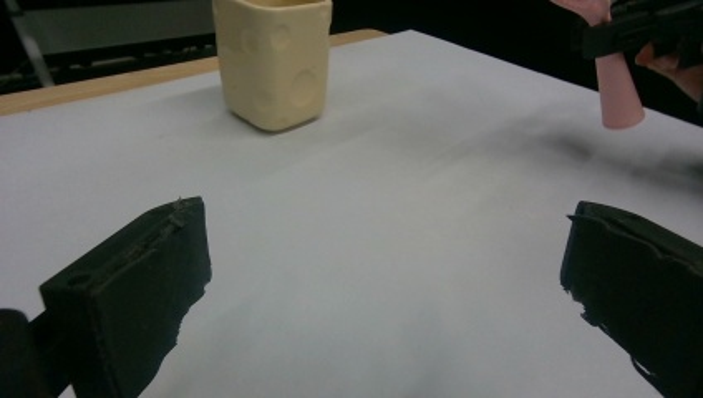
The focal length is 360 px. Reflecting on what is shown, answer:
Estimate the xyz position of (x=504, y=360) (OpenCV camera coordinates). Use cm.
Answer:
(8.1, 8.5, 19.0)

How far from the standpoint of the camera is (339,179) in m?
0.296

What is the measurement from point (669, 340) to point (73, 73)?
221.6 cm

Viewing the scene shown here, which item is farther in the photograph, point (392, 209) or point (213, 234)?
point (392, 209)

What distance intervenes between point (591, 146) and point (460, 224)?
0.232 metres

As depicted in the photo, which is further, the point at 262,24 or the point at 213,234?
the point at 262,24

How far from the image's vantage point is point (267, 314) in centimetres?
19.5

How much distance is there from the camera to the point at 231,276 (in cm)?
21.2

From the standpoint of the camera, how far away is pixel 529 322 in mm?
209

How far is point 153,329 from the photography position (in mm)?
69

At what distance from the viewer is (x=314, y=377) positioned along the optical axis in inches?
6.78

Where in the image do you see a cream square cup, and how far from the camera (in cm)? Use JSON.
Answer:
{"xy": [272, 57], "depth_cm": 28.9}

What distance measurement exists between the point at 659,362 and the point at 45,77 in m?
1.823

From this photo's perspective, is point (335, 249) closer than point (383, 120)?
Yes

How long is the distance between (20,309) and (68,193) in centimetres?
9.6

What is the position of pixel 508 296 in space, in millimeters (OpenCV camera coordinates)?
(97, 60, 223)

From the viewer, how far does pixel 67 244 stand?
0.705 ft

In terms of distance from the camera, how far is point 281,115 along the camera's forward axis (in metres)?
0.327
